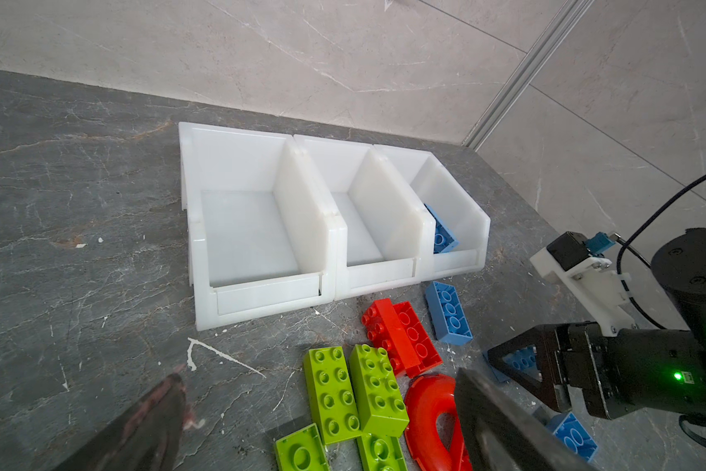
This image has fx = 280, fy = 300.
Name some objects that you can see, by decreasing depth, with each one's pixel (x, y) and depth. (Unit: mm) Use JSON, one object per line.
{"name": "white plastic bin", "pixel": [436, 187], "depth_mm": 428}
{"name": "blue toy brick", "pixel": [445, 241], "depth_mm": 367}
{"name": "white plastic bin", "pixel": [386, 244], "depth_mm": 358}
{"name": "white plastic bin", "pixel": [264, 237], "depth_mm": 317}
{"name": "blue toy brick", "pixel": [524, 359], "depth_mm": 305}
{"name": "blue toy brick", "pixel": [450, 325], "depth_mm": 305}
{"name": "red toy brick", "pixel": [397, 329], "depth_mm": 265}
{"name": "green toy brick", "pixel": [334, 409], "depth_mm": 212}
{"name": "green toy brick", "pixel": [381, 408], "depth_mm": 202}

